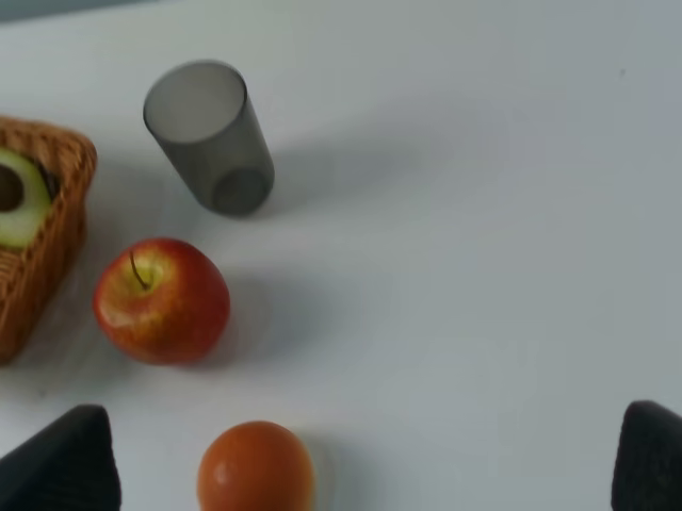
[INFO] the surface at 314,380 z distance from camera (centimetres): 43
[INFO] farther from viewpoint the surface at 603,205 vs the surface at 536,477: surface at 603,205
[INFO] closer to camera (the surface at 3,410 vs the surface at 99,202): surface at 3,410
[INFO] more distant: the surface at 562,409 or the surface at 224,210: surface at 224,210
[INFO] line length the surface at 314,380 to the surface at 562,409 (centimetres): 16
[INFO] true distance the surface at 3,410 to the surface at 603,205 (centimetres): 44
